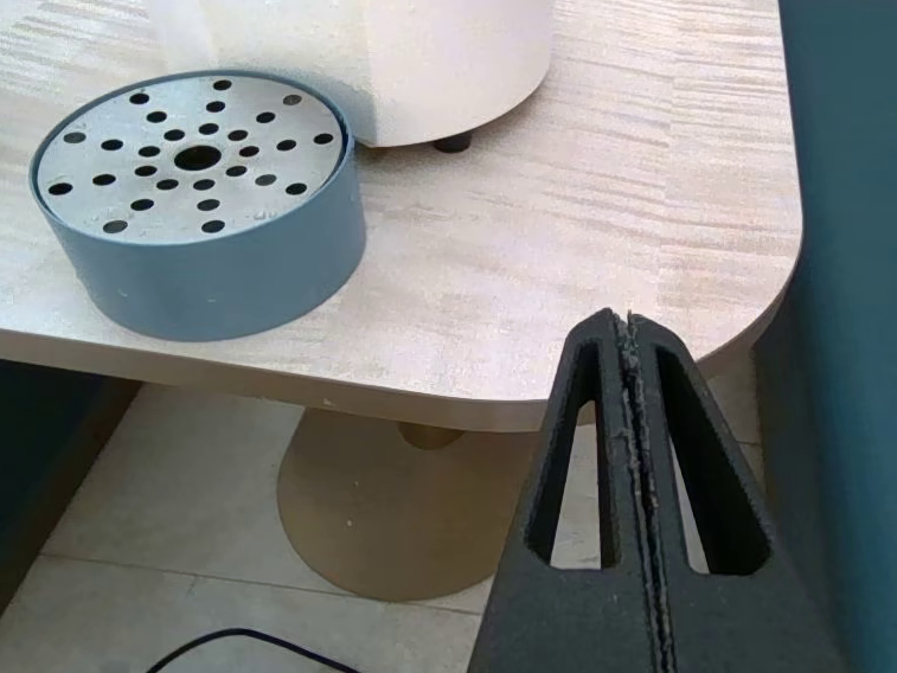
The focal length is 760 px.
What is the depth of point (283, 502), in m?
1.07
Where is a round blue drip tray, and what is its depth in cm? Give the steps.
Pixel: (199, 197)
Endpoints: (52, 230), (359, 183)
Apparent span = √((359 − 52)² + (230 − 183)²) = 311 px
Physical span ≈ 10.9 cm
Distance = focal length × physical span / apparent span = 760 × 10.9 / 311 = 26.6 cm
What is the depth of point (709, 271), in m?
0.34
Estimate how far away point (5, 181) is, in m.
0.35
